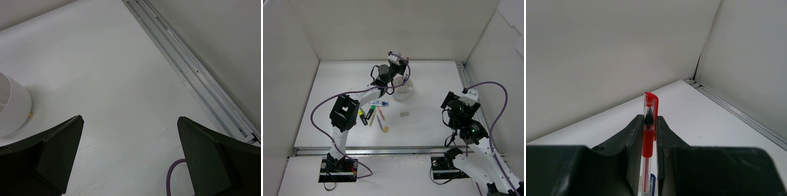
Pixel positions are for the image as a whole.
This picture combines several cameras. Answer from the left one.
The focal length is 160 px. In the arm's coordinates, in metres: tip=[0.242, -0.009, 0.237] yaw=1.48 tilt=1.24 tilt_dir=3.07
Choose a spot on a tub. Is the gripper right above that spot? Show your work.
Tub: at (12, 107)
Where the gripper would land: (136, 145)
Gap right in the image ≈ -0.266 m
Gap up in the image ≈ 0.073 m
Image right, in the arm's axes = (cos(yaw), sin(yaw)) = (cos(1.48), sin(1.48)) = (0.091, 0.996)
Image up, in the arm's axes = (-sin(yaw), cos(yaw)) = (-0.996, 0.091)
Move = gap right * image right + gap up * image up = -0.266 * (0.091, 0.996) + 0.073 * (-0.996, 0.091) = (-0.097, -0.258) m
New position = tip + move = (0.242, -0.009) + (-0.097, -0.258) = (0.145, -0.267) m
Distance to move = sqrt((-0.097)^2 + (-0.258)^2) = 0.276 m
Lined up (within 0.02 m)? 0.276 >= 0.02, so no
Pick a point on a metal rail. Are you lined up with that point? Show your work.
Metal rail: at (191, 74)
Where the gripper would land: (136, 145)
Gap right in the image ≈ 0.160 m
Gap up in the image ≈ 0.197 m
Image right, in the arm's axes = (cos(yaw), sin(yaw)) = (cos(1.48), sin(1.48)) = (0.091, 0.996)
Image up, in the arm's axes = (-sin(yaw), cos(yaw)) = (-0.996, 0.091)
Move = gap right * image right + gap up * image up = 0.160 * (0.091, 0.996) + 0.197 * (-0.996, 0.091) = (-0.182, 0.177) m
New position = tip + move = (0.242, -0.009) + (-0.182, 0.177) = (0.060, 0.168) m
Distance to move = sqrt((-0.182)^2 + 0.177^2) = 0.254 m
Lined up (within 0.02 m)? 0.254 >= 0.02, so no
